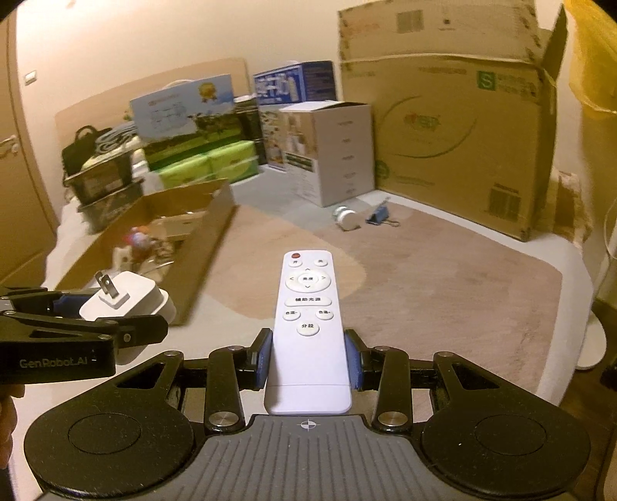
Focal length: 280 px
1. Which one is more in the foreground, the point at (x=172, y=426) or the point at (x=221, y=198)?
The point at (x=172, y=426).
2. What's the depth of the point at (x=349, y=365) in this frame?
About 11.6 cm.
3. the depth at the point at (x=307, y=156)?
About 48.7 cm.
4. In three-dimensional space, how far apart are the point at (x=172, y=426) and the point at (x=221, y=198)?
About 47.9 cm.
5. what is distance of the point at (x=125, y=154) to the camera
About 57.7 cm.
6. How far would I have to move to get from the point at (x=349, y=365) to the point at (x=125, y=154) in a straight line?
About 73.6 cm.
